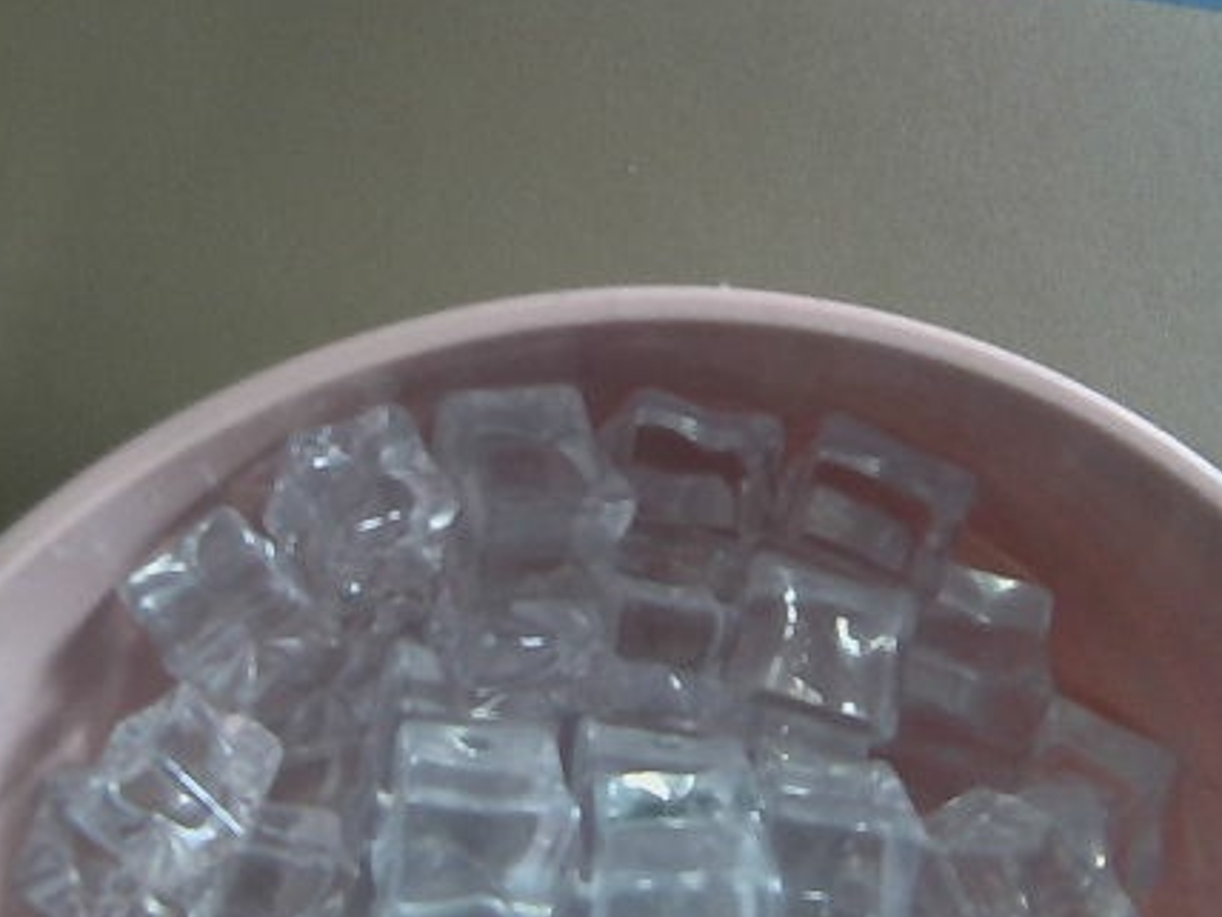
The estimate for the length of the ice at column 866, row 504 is 2.6 cm.
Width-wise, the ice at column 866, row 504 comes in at 1.8 cm.
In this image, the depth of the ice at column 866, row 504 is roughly 18.8 cm.
